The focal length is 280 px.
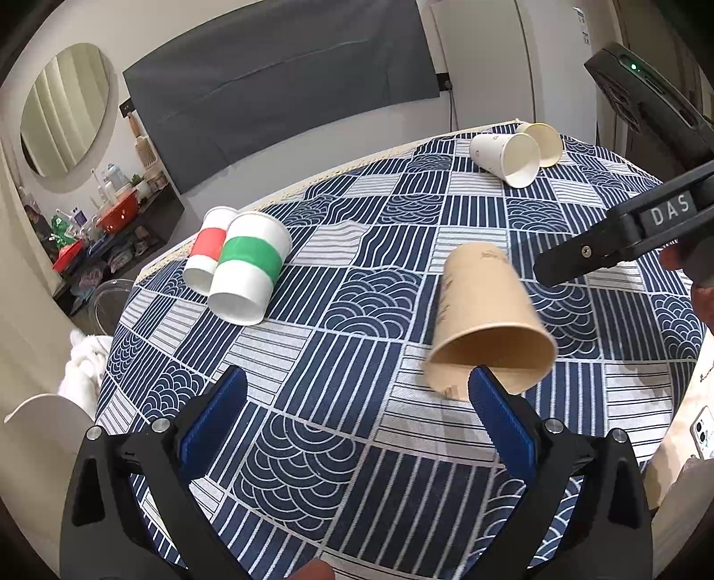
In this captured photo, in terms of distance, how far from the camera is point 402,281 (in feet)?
0.763

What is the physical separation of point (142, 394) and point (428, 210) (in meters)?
0.381

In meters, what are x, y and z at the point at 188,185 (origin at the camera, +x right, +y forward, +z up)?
(-0.651, 0.865, 0.405)

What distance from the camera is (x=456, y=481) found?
11.5cm

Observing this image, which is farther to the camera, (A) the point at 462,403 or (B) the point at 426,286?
(B) the point at 426,286

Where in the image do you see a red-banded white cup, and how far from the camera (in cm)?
(208, 250), 26.3 cm

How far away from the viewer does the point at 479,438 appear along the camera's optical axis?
0.128 m

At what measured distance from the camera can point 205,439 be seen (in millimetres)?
69

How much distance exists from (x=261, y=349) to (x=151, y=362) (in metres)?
0.157

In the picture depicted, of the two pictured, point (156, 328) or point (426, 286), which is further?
point (156, 328)

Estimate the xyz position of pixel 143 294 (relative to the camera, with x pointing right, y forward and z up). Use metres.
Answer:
(-0.359, 0.363, -0.007)

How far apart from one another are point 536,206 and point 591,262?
222mm

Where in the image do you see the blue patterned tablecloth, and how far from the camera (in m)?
(357, 312), 0.221 m

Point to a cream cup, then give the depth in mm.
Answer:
(545, 143), 311 mm

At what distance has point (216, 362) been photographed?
0.717 feet

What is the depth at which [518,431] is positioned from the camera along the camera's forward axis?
6.6cm

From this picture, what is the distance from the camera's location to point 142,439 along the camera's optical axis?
5.3 centimetres

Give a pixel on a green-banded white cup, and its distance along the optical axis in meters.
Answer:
(250, 272), 0.218 meters

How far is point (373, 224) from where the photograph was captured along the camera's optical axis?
1.017 ft

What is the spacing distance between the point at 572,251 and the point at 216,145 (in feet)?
3.523

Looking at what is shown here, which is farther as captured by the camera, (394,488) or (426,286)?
(426,286)

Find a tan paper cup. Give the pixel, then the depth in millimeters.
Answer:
[487,312], 112 millimeters
